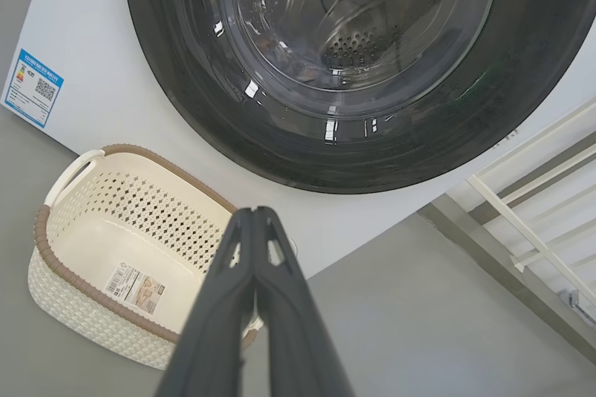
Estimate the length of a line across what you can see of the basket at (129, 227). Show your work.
Real size ≈ 23.0 cm
Endpoints: (82, 335), (160, 157)
Apparent size = √((160 - 82)² + (335 - 157)²) = 194 px
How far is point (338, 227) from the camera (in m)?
0.56
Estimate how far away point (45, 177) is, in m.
0.52
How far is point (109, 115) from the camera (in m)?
0.50
